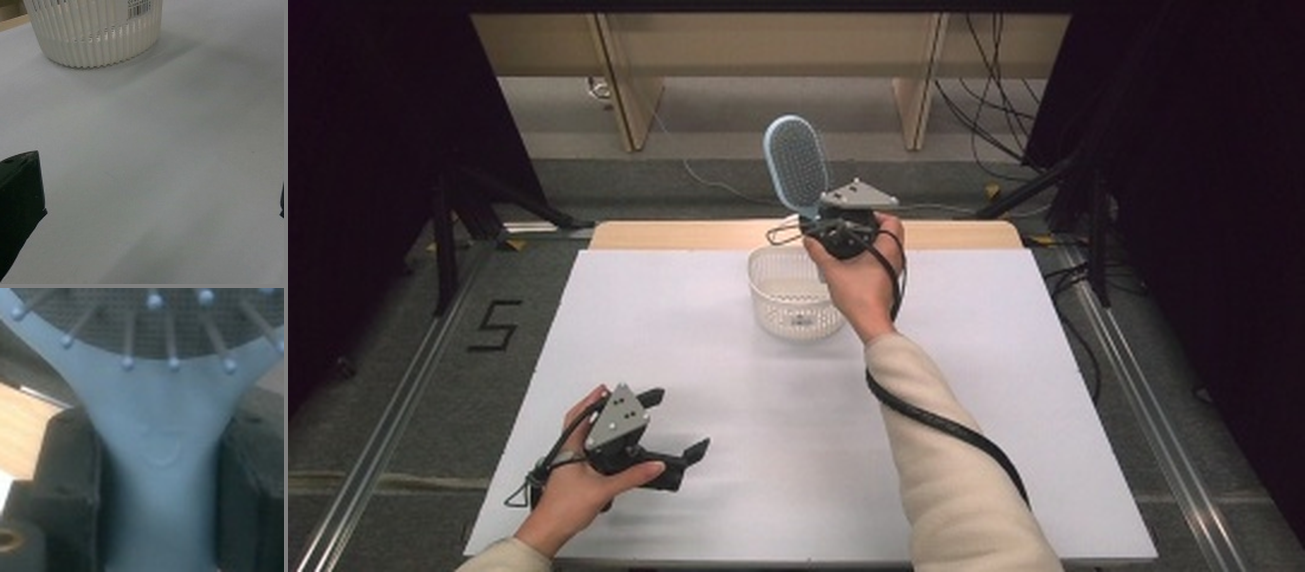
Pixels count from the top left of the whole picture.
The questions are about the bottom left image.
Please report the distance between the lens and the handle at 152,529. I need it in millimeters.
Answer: 91 mm
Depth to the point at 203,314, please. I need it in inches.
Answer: 3.2 in
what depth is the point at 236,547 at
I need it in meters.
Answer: 0.086 m
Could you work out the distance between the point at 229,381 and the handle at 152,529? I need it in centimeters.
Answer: 2.7 cm
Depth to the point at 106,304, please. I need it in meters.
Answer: 0.083 m
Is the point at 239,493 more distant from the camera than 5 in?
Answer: No
